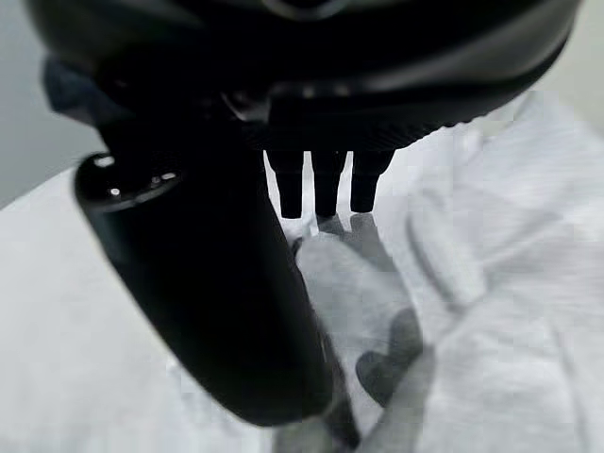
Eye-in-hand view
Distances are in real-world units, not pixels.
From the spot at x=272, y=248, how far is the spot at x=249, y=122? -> 3.1 cm
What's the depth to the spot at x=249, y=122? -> 6.2 cm
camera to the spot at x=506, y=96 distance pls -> 6.8 cm
